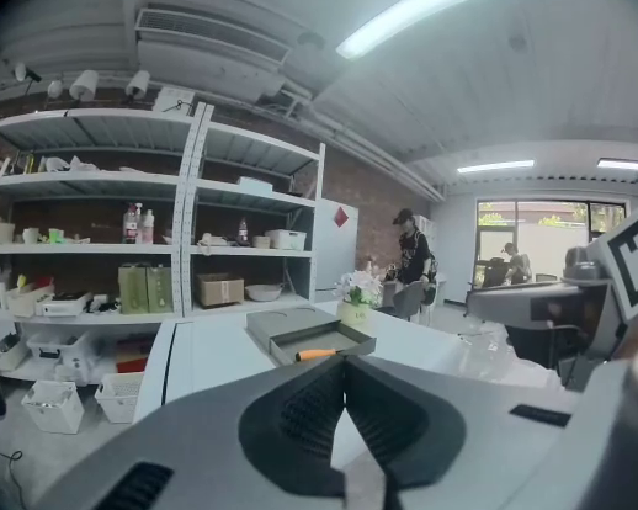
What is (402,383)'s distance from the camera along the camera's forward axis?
63 millimetres

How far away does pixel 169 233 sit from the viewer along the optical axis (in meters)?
1.089

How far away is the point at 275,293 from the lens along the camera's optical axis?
4.827 ft

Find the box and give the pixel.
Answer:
[309,336]

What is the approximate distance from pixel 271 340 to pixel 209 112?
1484mm

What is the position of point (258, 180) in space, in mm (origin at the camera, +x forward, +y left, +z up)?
(1290, 445, 541)

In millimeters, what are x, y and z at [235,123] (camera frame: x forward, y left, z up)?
(1721, 911, 1410)

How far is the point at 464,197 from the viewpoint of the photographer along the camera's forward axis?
12.546ft

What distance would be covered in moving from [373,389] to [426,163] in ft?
13.799

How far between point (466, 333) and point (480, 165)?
268.7 centimetres

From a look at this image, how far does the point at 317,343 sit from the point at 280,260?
1650mm

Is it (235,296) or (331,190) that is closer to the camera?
(235,296)

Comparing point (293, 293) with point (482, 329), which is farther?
point (482, 329)

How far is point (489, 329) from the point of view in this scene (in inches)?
86.75

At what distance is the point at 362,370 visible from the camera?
0.086m

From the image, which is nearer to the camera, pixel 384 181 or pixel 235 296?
pixel 235 296

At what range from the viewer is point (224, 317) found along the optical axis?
0.621 m

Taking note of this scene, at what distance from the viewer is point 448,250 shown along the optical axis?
13.462 ft
